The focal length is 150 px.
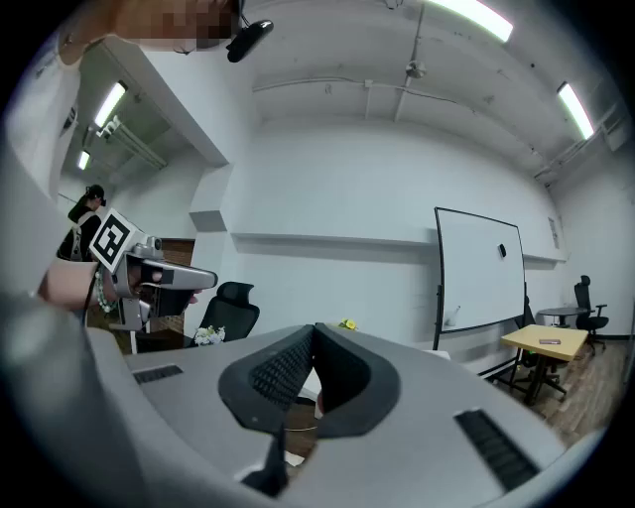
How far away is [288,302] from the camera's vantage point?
1210 mm

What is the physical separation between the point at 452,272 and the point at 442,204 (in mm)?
675

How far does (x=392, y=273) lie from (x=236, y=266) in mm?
1412

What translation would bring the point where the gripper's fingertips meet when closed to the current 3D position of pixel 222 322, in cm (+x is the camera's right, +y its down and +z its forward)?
(-64.1, 42.9, 75.4)

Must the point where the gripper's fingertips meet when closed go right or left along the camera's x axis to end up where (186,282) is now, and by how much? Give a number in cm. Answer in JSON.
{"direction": "left", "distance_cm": 16.1}

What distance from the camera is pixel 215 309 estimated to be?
0.954 meters

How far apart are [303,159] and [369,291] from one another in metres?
1.379

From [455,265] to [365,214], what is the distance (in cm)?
78.7

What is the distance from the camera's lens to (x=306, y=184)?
126.6 cm

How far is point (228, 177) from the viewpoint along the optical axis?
3.826ft

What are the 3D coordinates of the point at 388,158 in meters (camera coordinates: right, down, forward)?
(0.701, -0.939, 1.277)

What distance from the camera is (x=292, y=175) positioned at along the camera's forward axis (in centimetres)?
130.6

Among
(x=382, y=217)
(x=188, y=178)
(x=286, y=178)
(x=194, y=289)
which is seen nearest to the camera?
(x=194, y=289)

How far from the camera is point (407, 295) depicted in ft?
3.727

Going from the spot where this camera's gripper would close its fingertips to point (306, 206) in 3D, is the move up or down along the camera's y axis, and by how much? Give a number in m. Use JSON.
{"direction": "up", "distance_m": 0.428}

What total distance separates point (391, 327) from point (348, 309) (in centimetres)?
40.0

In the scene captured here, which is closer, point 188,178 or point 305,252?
point 305,252

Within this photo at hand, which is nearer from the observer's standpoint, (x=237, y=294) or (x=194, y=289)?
(x=194, y=289)

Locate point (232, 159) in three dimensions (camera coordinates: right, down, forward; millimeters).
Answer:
(-858, -930, 1241)

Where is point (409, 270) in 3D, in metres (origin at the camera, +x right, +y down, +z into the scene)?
(0.788, 0.160, 1.177)

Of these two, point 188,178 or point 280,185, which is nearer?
point 280,185

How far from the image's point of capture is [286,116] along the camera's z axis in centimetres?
158.8

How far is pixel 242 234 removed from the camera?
1.240 m

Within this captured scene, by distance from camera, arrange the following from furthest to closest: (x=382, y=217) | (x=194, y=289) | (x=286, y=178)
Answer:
(x=286, y=178), (x=382, y=217), (x=194, y=289)

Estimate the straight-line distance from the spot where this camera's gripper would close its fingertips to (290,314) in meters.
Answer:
1.200

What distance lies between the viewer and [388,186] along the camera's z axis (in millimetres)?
1203

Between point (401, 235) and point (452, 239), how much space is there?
0.402 meters
